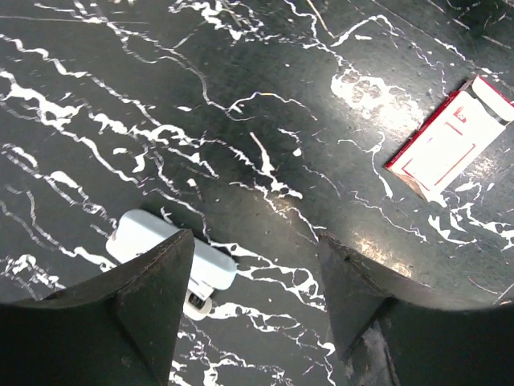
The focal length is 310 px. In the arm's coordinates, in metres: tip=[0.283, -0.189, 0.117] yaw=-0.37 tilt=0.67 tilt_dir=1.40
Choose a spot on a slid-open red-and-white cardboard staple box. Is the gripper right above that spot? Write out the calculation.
Slid-open red-and-white cardboard staple box: at (475, 112)
Where the gripper would land: (276, 192)
Offset right in the image ≈ 0.133 m
Offset up in the image ≈ 0.062 m
Image right, in the arm's axes = (cos(yaw), sin(yaw)) = (cos(-0.37), sin(-0.37)) = (0.932, -0.362)
Image up, in the arm's axes = (-sin(yaw), cos(yaw)) = (0.362, 0.932)
Move = offset right × image right + offset up × image up = 0.133 × (0.932, -0.362) + 0.062 × (0.362, 0.932) = (0.146, 0.010) m
Target = tip + move = (0.283, -0.189) + (0.146, 0.010) = (0.429, -0.179) m
Distance to move = √(0.146² + 0.010²) = 0.146 m
Lined up (within 0.02 m)? 0.146 ≥ 0.02, so no
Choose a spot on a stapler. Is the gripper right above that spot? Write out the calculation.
Stapler: at (141, 231)
Where the gripper would land: (276, 192)
Offset right in the image ≈ -0.104 m
Offset up in the image ≈ -0.030 m
Image right, in the arm's axes = (cos(yaw), sin(yaw)) = (cos(-0.37), sin(-0.37)) = (0.932, -0.362)
Image up, in the arm's axes = (-sin(yaw), cos(yaw)) = (0.362, 0.932)
Move = offset right × image right + offset up × image up = -0.104 × (0.932, -0.362) + (-0.030) × (0.362, 0.932) = (-0.108, 0.010) m
Target = tip + move = (0.283, -0.189) + (-0.108, 0.010) = (0.175, -0.179) m
Distance to move = √((-0.108)² + 0.010²) = 0.108 m
Lined up (within 0.02 m)? 0.108 ≥ 0.02, so no
